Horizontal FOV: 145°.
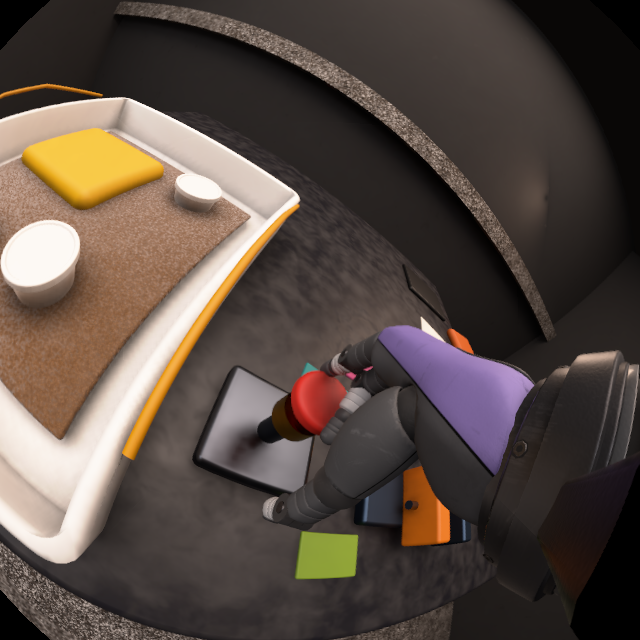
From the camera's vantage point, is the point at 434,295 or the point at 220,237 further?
the point at 434,295

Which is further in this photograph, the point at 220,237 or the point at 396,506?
the point at 220,237

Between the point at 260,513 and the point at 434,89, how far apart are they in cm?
159.1

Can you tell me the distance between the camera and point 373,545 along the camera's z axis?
234mm

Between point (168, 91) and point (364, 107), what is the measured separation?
1181mm

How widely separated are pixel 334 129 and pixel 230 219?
101.8cm

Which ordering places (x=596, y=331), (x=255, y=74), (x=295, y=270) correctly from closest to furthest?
(x=295, y=270) → (x=255, y=74) → (x=596, y=331)

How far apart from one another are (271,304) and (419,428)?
352 millimetres

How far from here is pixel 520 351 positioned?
1.725m

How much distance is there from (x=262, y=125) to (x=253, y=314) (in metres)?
1.245

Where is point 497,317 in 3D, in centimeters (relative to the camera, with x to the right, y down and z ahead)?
(134.5, -1.9, 158.4)

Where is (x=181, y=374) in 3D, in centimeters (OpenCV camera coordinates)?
(-14.9, 5.9, 24.0)

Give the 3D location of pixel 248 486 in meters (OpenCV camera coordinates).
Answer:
(-0.069, 0.162, 0.201)

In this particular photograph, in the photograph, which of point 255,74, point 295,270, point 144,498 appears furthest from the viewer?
point 255,74

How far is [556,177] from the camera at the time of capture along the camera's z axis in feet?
2.824

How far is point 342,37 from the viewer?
2.181ft

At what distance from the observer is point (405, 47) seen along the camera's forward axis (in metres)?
0.653

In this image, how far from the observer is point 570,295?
1310mm

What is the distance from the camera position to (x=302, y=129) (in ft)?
3.408

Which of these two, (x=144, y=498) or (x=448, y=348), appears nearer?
(x=448, y=348)

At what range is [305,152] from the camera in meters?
1.121

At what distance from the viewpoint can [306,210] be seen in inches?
29.09

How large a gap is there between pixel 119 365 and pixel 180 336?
0.347 ft
